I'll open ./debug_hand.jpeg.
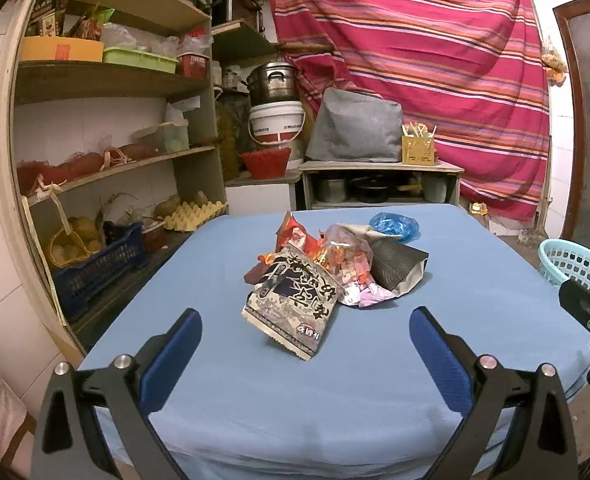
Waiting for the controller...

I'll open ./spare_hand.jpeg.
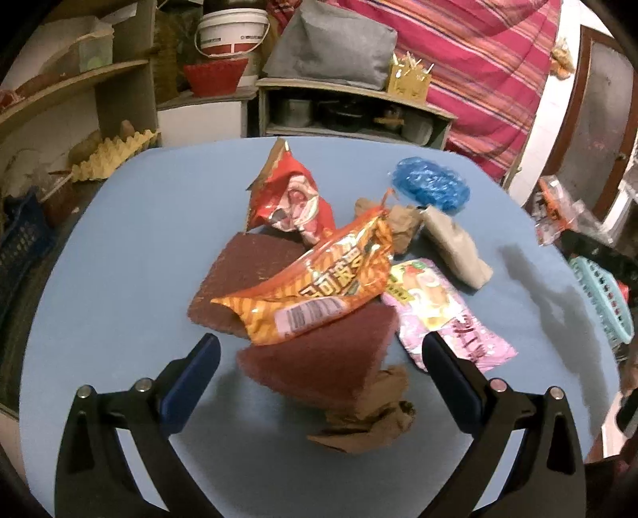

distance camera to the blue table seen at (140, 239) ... 19.3 centimetres.
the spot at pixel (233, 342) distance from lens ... 14.4 centimetres.
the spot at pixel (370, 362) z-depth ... 10.2 centimetres.
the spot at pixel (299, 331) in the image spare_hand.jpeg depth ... 11.2 centimetres.
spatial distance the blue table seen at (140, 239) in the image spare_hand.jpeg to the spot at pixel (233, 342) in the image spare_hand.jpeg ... 14.9 centimetres.
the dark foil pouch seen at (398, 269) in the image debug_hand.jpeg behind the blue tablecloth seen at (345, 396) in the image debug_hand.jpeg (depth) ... 12.0 centimetres.
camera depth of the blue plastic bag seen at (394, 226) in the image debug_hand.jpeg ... 47.1 centimetres.
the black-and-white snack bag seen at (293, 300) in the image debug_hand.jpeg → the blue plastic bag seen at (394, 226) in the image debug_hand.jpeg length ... 29.2 centimetres.
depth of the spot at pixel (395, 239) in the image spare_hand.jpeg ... 19.2 centimetres.
